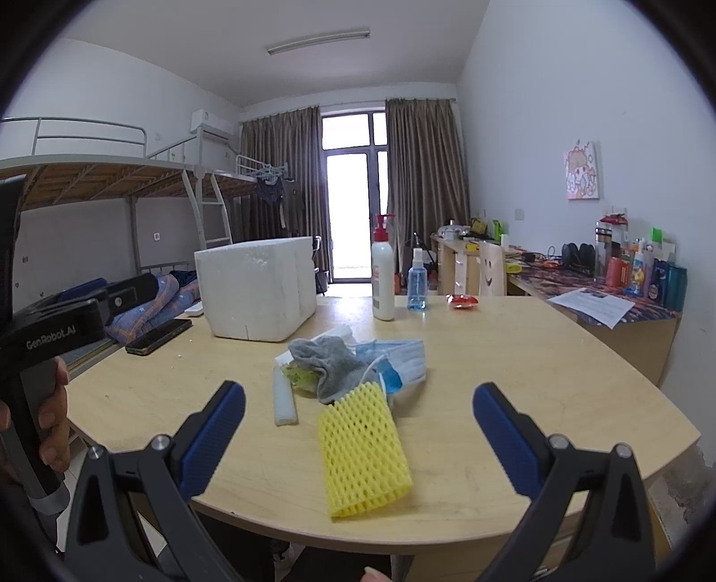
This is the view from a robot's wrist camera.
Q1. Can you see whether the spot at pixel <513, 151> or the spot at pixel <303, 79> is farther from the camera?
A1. the spot at pixel <303, 79>

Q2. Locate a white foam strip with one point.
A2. <285, 399>

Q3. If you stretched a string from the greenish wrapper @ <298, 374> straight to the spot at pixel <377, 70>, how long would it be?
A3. approx. 4.062 m

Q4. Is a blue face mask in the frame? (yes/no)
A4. yes

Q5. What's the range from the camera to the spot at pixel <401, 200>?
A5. approx. 3.513 m

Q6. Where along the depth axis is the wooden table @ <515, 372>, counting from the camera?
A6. approx. 0.315 m

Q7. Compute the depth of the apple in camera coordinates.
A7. The camera can't see the apple from here.

